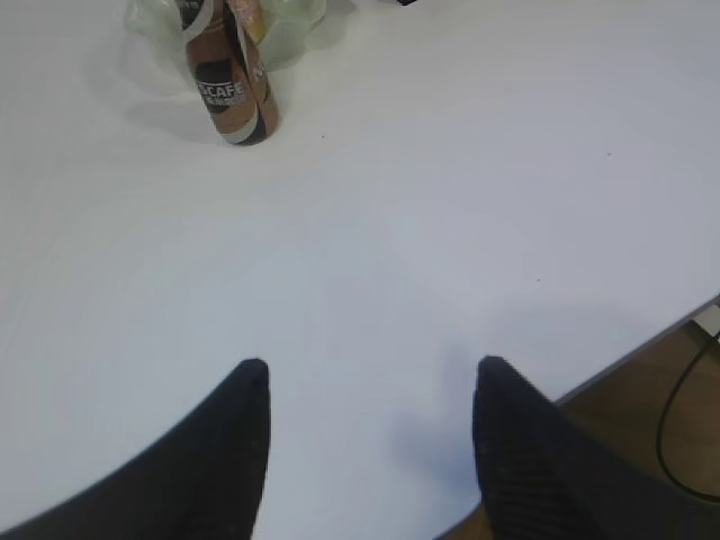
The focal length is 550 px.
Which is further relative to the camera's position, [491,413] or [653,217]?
[653,217]

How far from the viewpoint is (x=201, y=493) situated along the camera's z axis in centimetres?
7.7

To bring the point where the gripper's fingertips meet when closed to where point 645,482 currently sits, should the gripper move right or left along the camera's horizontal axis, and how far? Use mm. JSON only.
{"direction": "right", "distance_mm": 35}

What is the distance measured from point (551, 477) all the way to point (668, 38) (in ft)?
1.78

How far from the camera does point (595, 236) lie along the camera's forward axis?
387 mm

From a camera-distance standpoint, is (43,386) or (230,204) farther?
(230,204)

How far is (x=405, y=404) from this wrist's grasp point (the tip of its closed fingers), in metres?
0.22

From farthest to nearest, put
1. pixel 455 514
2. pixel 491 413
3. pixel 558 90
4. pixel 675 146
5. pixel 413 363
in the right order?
pixel 558 90 > pixel 675 146 > pixel 413 363 > pixel 455 514 > pixel 491 413

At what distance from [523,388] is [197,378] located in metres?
0.30

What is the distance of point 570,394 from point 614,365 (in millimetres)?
33

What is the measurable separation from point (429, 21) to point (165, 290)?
0.37 meters

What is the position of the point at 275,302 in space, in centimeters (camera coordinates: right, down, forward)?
(-6.0, 3.5, 38.8)

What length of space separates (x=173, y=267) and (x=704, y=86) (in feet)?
1.49

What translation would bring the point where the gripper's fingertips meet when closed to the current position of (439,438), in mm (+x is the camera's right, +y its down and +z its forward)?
(43, 75, 198)

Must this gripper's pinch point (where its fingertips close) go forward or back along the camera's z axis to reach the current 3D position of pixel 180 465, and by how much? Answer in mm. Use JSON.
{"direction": "back", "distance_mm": 42}

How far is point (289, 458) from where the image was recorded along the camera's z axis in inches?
12.71

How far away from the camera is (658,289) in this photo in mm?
357

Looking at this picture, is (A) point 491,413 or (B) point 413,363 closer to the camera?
(A) point 491,413

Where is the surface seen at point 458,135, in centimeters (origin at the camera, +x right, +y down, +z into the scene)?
(8.2, -9.8, 46.5)

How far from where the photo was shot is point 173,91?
552 mm

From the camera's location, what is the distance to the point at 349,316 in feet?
1.23

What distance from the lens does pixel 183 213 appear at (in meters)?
0.45

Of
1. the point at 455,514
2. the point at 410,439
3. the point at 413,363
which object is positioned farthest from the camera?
the point at 413,363

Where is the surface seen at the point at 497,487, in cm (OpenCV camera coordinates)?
(2.5, 4.3, 10.2)

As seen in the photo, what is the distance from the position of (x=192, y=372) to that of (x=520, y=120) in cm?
32.5

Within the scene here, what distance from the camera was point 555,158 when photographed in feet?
1.43

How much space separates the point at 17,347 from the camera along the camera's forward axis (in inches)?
15.51
